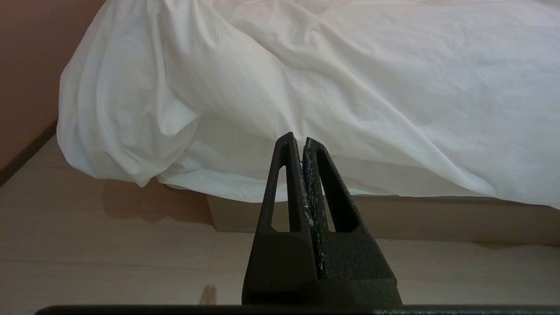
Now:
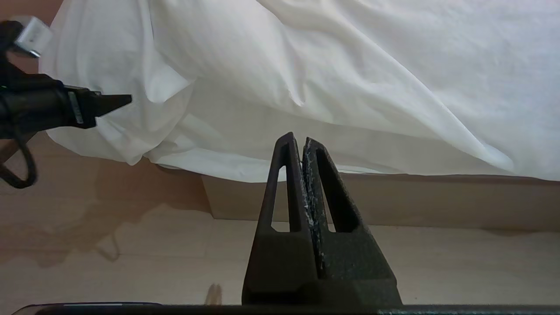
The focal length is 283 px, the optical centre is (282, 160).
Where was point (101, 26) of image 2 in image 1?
[119, 66]
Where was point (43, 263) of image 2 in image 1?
[54, 274]
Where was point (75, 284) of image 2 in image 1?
[84, 294]
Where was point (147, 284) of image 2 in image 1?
[153, 295]
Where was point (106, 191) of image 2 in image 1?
[112, 203]
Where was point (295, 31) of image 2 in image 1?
[294, 72]
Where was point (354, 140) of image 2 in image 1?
[348, 168]
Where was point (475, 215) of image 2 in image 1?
[464, 231]
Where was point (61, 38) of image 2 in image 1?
[82, 75]
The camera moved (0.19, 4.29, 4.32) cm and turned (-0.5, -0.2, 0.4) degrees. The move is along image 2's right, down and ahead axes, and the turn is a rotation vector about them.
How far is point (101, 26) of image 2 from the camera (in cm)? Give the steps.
Match in image 1: (119, 66)
Lens distortion: small
With the camera's turn undone = (119, 66) rotated by (0.5, 0.2, -0.4) degrees = (119, 65)
Parallax in y = 65 - 26 = 39 px
Pixels from centre = 65 - 160 = -95 px
Depth = (focal length * move down - pixels from centre * move ahead) / parallax = (283 * 4.29 - (-95) * 4.32) / 39 = (1214.07 - (-410.4)) / 39 = 1624.47 / 39 = 41.7 cm
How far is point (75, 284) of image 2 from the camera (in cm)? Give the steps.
Match in image 1: (84, 294)
Lens distortion: small
With the camera's turn undone = (84, 294) rotated by (0.5, 0.2, -0.4) degrees = (87, 292)
Parallax in x = 87 - 75 = 12 px
Pixels from centre = 87 - 282 = -195 px
Depth = (focal length * move right - pixels from centre * move ahead) / parallax = (283 * 0.19 - (-195) * 4.32) / 12 = (53.77 - (-842.4)) / 12 = 896.17 / 12 = 74.7 cm
